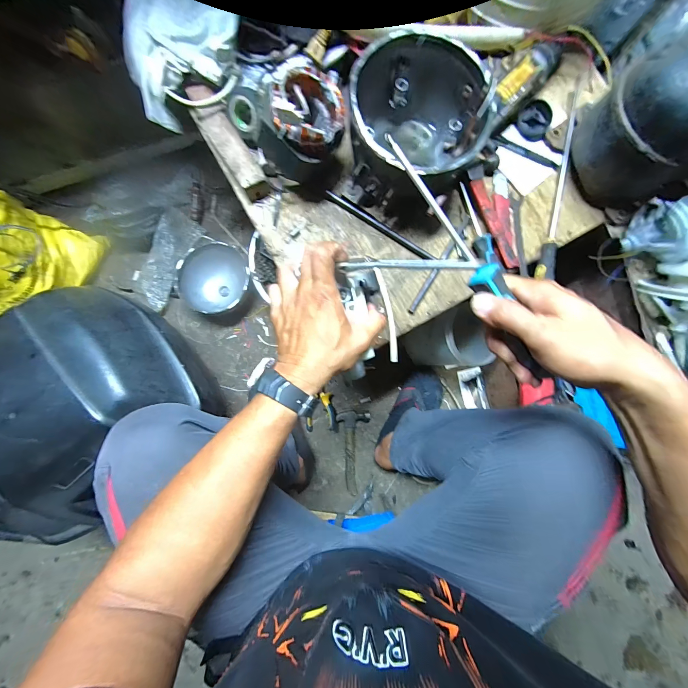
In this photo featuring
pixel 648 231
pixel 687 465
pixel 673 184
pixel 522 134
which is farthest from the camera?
pixel 648 231

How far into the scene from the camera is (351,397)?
772 millimetres

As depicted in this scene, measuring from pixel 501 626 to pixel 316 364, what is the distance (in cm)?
27.4

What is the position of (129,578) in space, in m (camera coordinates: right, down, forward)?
(-0.166, 0.181, 0.227)

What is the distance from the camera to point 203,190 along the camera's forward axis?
0.795 meters

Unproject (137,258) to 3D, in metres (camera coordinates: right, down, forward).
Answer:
(-0.535, -0.221, 0.764)

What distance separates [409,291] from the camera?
0.470m

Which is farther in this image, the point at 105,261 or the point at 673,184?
the point at 105,261

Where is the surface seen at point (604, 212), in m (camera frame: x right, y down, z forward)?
(0.434, -0.219, 0.491)

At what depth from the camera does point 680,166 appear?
1.273 ft

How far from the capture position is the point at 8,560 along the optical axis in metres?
0.696

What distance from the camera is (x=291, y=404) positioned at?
0.283 meters

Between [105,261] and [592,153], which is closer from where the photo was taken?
[592,153]

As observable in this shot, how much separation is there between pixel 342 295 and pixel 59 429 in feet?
1.579

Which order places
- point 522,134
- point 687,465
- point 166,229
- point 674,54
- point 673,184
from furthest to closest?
point 166,229 → point 522,134 → point 673,184 → point 674,54 → point 687,465

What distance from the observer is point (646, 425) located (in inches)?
8.74

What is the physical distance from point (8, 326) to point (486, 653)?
2.387ft

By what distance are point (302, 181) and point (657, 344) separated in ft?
2.544

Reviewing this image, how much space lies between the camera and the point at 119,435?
0.319 metres

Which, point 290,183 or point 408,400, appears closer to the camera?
point 290,183

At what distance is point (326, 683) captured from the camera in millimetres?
176

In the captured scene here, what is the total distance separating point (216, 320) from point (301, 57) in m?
0.566

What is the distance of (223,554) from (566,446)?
37.5 cm
